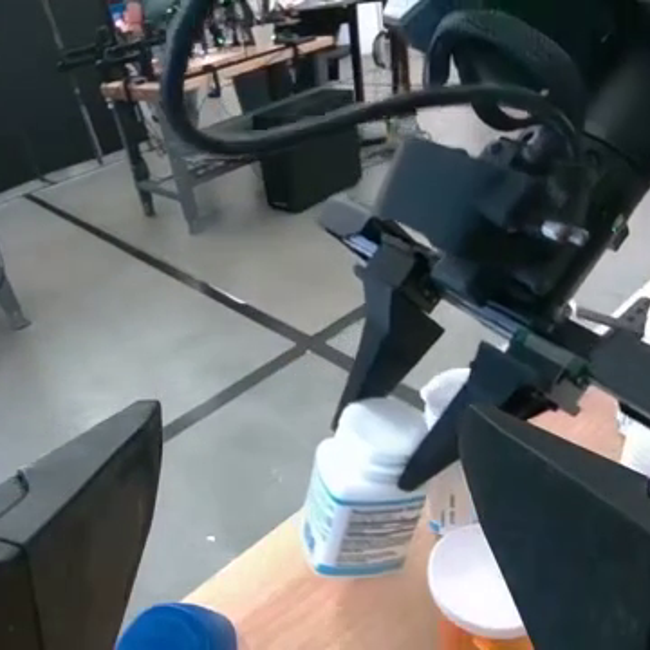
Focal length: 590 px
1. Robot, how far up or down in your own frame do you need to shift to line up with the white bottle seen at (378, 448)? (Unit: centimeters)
down: 8.4 cm
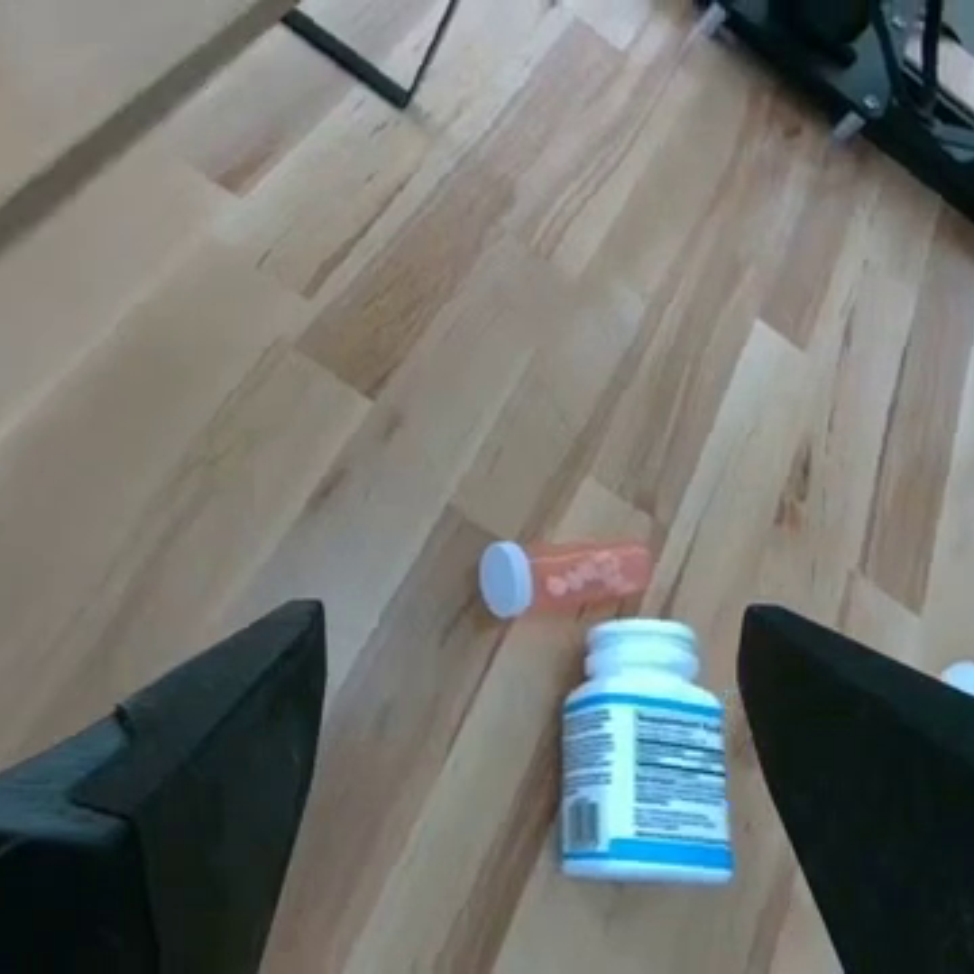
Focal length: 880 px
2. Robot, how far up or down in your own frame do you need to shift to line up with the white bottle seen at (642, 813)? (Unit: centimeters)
down: 13.2 cm
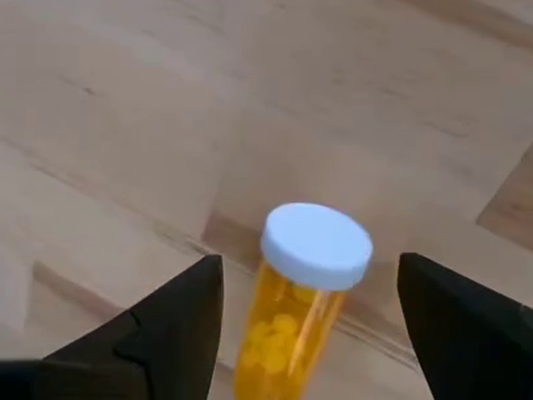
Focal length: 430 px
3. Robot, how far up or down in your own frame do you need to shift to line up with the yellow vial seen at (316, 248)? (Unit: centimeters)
up: 0.8 cm
